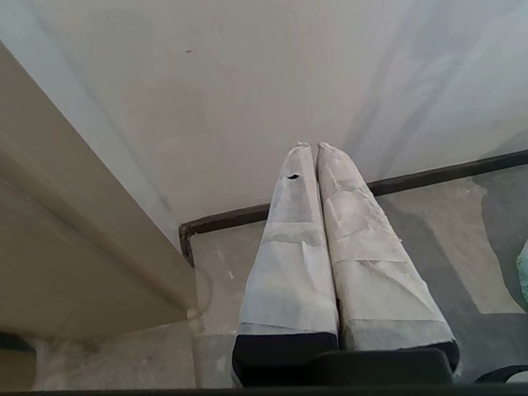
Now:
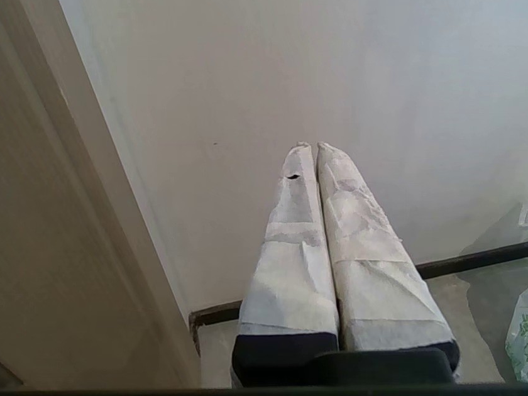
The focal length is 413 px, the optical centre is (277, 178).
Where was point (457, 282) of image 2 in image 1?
[471, 187]
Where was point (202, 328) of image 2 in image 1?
[195, 237]
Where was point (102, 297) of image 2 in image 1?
[62, 263]
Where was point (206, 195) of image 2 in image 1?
[185, 114]
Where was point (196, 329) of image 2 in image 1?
[188, 239]
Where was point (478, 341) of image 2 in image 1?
[486, 250]
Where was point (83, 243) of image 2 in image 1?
[14, 222]
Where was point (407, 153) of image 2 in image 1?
[446, 56]
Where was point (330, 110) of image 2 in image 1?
[353, 3]
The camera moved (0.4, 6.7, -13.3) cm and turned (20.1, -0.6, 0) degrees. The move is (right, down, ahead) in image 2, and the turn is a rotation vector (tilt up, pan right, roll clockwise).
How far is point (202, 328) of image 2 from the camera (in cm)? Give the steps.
In image 1: (195, 237)
Lens distortion: small
Corrected for the turn = (195, 237) rotated by (-20.1, 0.6, 0) degrees = (190, 399)
Disparity in y = 399 − 328 = 71 px
Pixels from centre = 399 − 178 = 221 px
Depth = (focal length × move down − pixels from centre × move ahead) ÷ disparity = (413 × 6.7 − 221 × (-13.3)) ÷ 71 = (2767.1 − (-2939.3)) ÷ 71 = 5706.4 ÷ 71 = 80.4 cm
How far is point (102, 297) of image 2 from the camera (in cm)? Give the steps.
In image 1: (62, 263)
Lens distortion: small
Corrected for the turn = (62, 263) rotated by (-20.1, 0.6, 0) degrees = (36, 432)
Disparity in y = 432 − 297 = 135 px
Pixels from centre = 432 − 178 = 254 px
Depth = (focal length × move down − pixels from centre × move ahead) ÷ disparity = (413 × 6.7 − 254 × (-13.3)) ÷ 135 = (2767.1 − (-3378.2)) ÷ 135 = 6145.3 ÷ 135 = 45.5 cm
